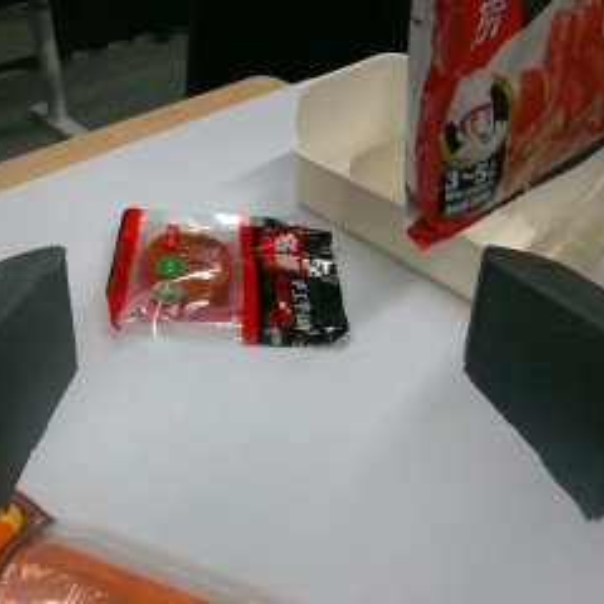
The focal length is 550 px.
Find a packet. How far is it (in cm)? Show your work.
Position in the image: (207, 270)
Edge pixels: (111, 267), (339, 287)
Apparent size = √((339 − 111)² + (287 − 267)²) = 229 px
Actual size ≈ 15.2 cm
Distance from the camera = focal length × actual size / apparent size = 550 × 15.2 / 229 = 36.5 cm
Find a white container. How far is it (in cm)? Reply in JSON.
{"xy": [562, 222], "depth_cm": 36.1}
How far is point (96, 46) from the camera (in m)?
2.351
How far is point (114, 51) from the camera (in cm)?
241.5
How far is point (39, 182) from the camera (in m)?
0.455
